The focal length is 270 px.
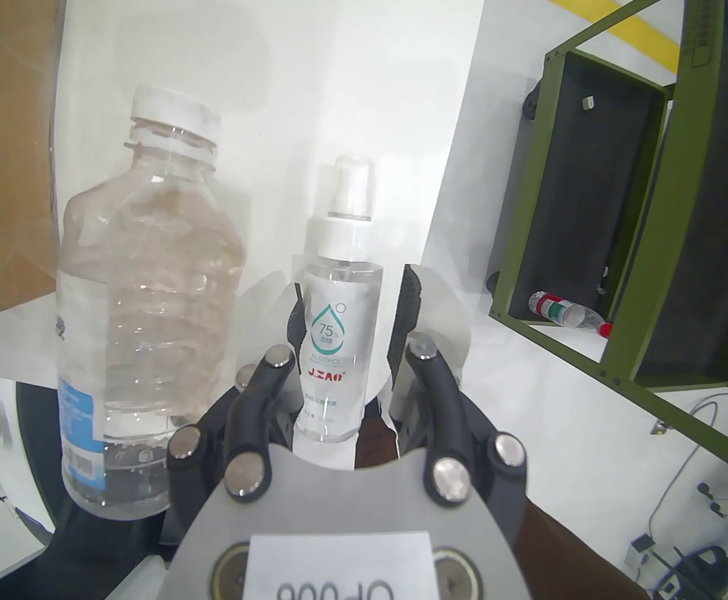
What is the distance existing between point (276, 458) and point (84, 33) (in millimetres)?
221

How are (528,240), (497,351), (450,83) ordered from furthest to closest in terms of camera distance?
1. (497,351)
2. (528,240)
3. (450,83)

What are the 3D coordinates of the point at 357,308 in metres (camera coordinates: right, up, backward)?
(0.001, -0.008, -0.113)

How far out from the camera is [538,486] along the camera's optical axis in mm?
1088

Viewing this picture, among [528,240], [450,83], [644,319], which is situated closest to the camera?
[450,83]

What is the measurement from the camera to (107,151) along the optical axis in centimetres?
13.6

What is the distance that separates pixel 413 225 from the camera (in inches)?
6.20

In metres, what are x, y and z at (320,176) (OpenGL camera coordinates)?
(-0.019, 0.061, -0.147)

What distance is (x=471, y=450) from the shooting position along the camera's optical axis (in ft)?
0.209

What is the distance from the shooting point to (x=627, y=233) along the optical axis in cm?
69.6

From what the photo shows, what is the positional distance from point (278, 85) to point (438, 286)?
13.0 cm

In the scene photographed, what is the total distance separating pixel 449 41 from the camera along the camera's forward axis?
137 millimetres

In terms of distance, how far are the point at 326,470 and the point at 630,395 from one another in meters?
0.568

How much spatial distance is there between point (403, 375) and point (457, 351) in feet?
0.075

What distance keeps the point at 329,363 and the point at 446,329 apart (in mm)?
52

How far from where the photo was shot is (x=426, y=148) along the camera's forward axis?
149 millimetres

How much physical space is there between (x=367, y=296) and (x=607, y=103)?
948mm

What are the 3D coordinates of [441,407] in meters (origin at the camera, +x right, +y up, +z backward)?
(0.023, -0.032, -0.072)

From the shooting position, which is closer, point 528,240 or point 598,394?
point 528,240

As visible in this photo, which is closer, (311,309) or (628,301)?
(311,309)

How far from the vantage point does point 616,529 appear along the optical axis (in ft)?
4.176

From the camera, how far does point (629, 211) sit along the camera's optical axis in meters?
0.695

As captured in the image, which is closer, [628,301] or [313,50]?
[313,50]
